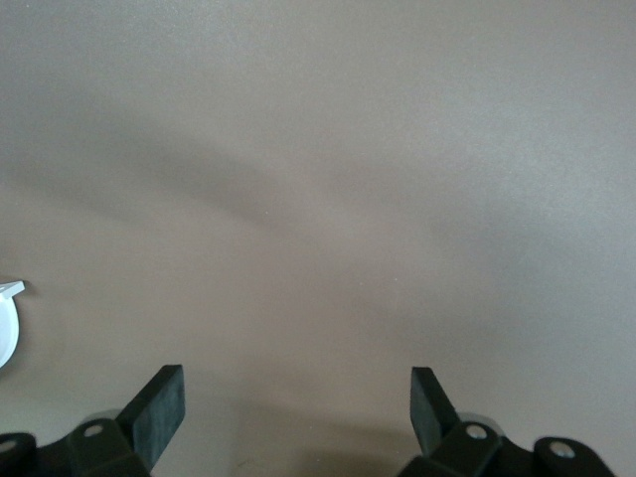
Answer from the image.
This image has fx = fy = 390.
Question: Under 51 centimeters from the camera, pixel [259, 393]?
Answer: yes

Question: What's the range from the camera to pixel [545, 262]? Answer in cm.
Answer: around 31.2 centimeters

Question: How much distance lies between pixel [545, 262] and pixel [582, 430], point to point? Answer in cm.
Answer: around 19.9 centimeters

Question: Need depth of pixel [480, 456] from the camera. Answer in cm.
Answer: around 9.5 centimeters

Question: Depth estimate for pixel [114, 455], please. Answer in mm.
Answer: around 95 millimeters

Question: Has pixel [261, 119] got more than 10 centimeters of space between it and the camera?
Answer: yes

